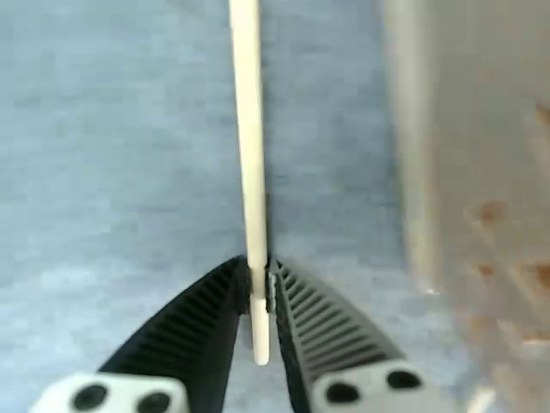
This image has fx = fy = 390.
(1) Quick one: depth of pixel [224, 289]?
Solution: 108 mm
(2) Quick one: depth of pixel [217, 130]?
Solution: 91 mm
(3) Quick one: depth of pixel [237, 263]?
Solution: 116 mm
(4) Quick one: depth of pixel [71, 335]?
Solution: 132 mm
(5) Quick one: depth of pixel [455, 275]?
Solution: 123 mm
(6) Quick one: depth of pixel [537, 58]?
Solution: 86 mm
